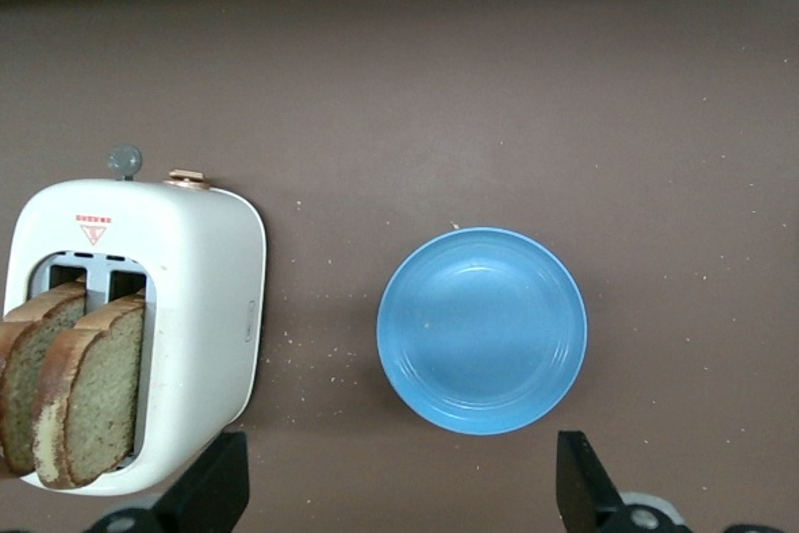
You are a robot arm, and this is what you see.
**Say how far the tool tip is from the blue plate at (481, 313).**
Around 35.2 centimetres.

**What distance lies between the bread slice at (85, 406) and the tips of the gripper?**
Around 24.7 centimetres.

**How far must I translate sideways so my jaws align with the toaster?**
16.7 centimetres left.

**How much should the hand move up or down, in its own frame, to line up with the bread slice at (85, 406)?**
4.7 centimetres down.

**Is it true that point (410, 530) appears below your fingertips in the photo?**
Yes.

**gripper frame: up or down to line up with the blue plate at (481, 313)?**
Down.

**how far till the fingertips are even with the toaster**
Around 19.7 centimetres.

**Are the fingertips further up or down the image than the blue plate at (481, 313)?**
Down.

